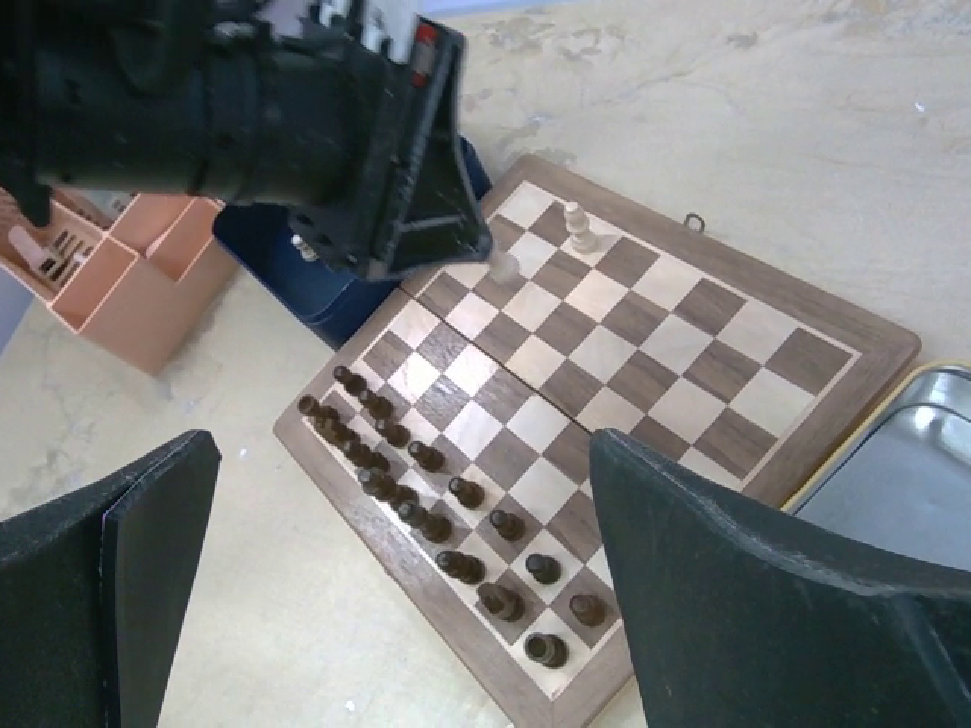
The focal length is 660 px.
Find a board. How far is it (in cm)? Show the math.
Location: (710, 357)
Edges: (409, 596), (721, 245)
Apparent span = √((721 − 409)² + (596 − 245)²) = 470 px
Physical span ≈ 28.6 cm
Depth = focal length × physical span ÷ apparent span = 660 × 28.6 ÷ 470 = 40.2 cm
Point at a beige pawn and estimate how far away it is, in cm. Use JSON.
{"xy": [586, 241], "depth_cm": 44.1}
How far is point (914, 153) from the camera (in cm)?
40.0
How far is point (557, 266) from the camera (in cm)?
44.7
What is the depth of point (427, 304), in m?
0.480
